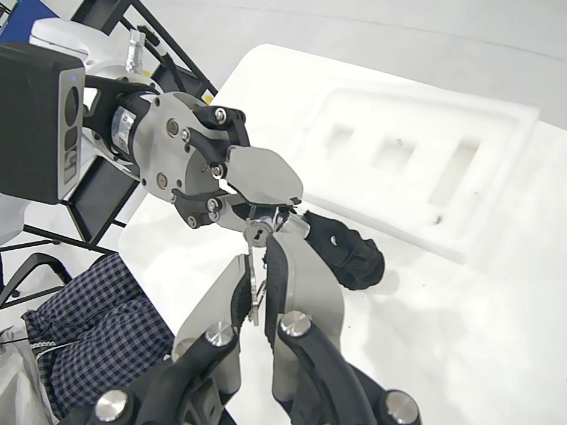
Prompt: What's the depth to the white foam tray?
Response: 0.383 meters

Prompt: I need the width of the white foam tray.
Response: 0.216 meters

